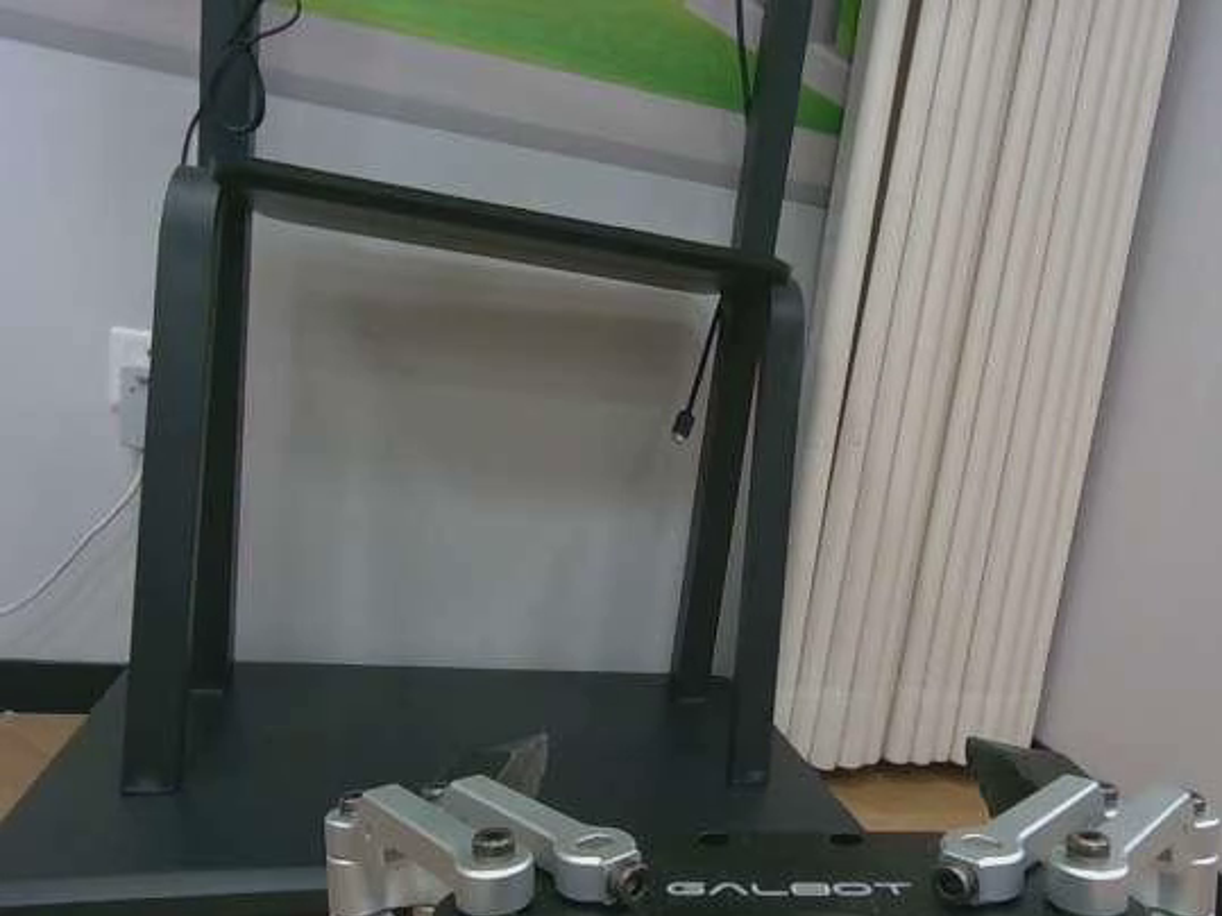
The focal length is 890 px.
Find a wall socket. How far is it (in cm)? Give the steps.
Pixel: (128, 375)
Edges: (130, 329), (130, 447)
Size in pixels = 447 − 329 = 118 px
Physical size ≈ 12.4 cm
Depth = focal length × physical size ÷ size in pixels = 890 × 12.4 ÷ 118 = 93.5 cm
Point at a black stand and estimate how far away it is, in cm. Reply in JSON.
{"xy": [184, 803], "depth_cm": 70.4}
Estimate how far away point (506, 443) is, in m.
1.05
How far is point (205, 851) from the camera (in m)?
0.65
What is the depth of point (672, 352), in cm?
108.2
